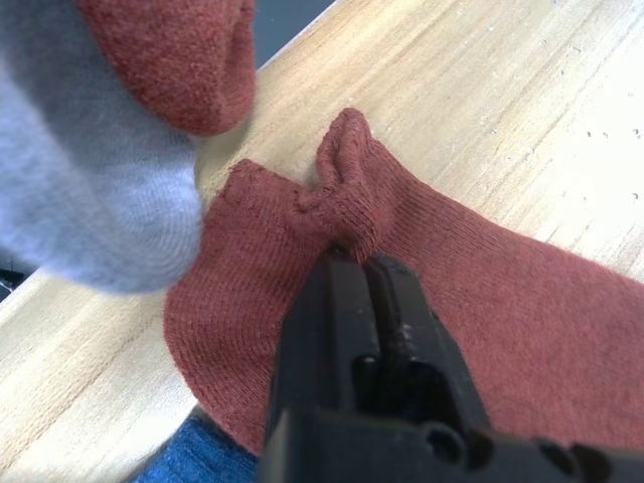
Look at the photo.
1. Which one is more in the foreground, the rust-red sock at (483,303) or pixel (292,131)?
The rust-red sock at (483,303).
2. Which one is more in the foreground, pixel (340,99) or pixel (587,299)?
Pixel (587,299).
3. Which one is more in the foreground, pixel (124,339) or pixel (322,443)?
Pixel (322,443).
